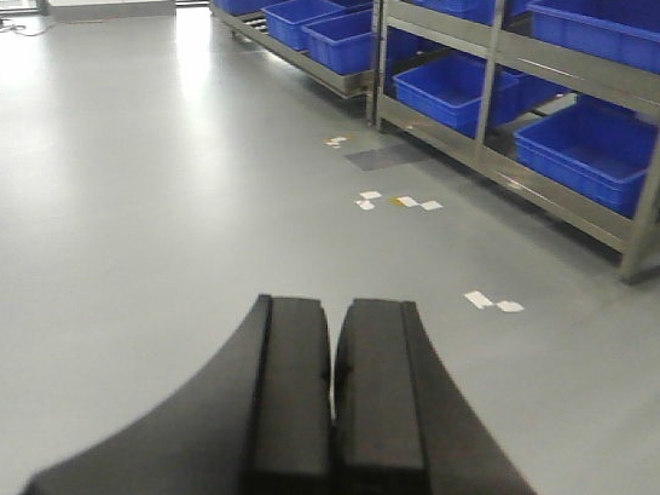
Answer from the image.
In camera coordinates, the spot at (84,271) has a depth of 1.64 metres.
Along the camera's viewing axis, the spot at (432,154) is 2.40 metres out.
Of the two, the spot at (113,358) and the spot at (61,51), the farther is the spot at (61,51).
The estimated depth of the spot at (652,429) from the camera is 1.28 metres.
The spot at (652,429) lies at a distance from the spot at (67,274) of about 1.45 metres.
The camera depth at the spot at (194,282) is 1.62 metres.
Measured in 3D, the distance from the spot at (84,271) to the spot at (61,51) is 2.41 metres.
